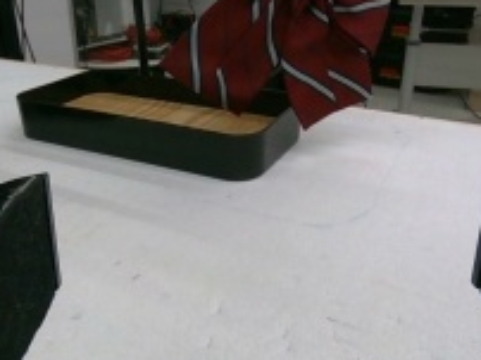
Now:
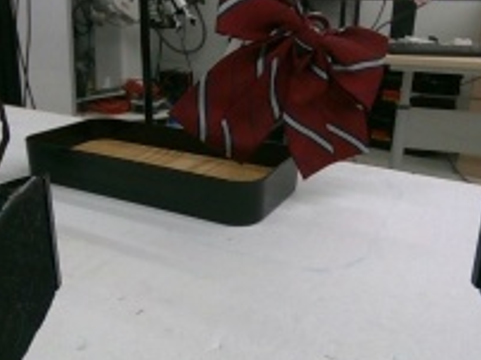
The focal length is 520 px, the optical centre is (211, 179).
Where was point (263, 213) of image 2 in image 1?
[263, 167]
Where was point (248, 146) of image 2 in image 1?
[246, 96]
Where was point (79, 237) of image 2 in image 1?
[75, 199]
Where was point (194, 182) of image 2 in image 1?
[190, 137]
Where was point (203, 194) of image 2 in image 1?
[201, 149]
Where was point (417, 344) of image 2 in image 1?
[423, 303]
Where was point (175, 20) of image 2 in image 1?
out of view
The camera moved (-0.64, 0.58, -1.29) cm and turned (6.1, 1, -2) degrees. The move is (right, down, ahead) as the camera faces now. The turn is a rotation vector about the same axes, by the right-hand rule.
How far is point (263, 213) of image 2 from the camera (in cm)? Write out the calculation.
Match in image 1: (263, 167)
Lens distortion: small
Without the rotation = (263, 167) rotated by (-6.1, -1, 2) degrees = (253, 224)
Shift in y = 224 − 213 = 11 px
Pixels from centre = 224 − 179 = 45 px
Depth = (focal length × move down − pixels from centre × move ahead) ÷ shift = (520 × 0.58 − 45 × (-1.29)) ÷ 11 = (301.6 − (-58.05)) ÷ 11 = 359.65 ÷ 11 = 32.7 cm
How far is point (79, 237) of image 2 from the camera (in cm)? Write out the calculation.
Match in image 1: (75, 199)
Lens distortion: small
Without the rotation = (75, 199) rotated by (-6.1, -1, 2) degrees = (62, 250)
Shift in x = 62 − 79 = -17 px
Pixels from centre = 62 − 211 = -149 px
Depth = (focal length × move right − pixels from centre × move ahead) ÷ shift = (520 × (-0.64) − (-149) × (-1.29)) ÷ (-17) = (-332.8 − 192.21) ÷ (-17) = -525.01 ÷ (-17) = 30.9 cm
